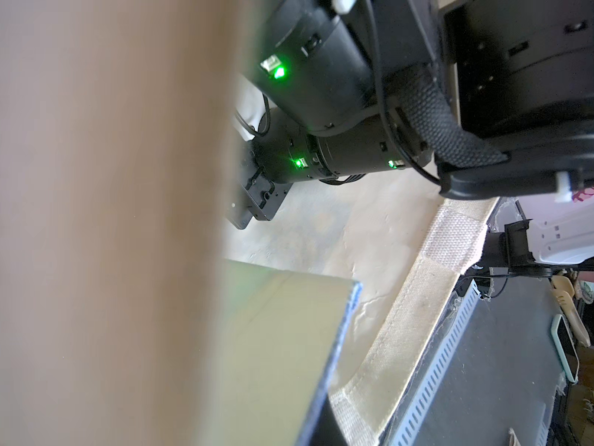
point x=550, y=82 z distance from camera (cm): 9.2
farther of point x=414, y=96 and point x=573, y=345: point x=573, y=345
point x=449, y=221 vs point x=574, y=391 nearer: point x=449, y=221
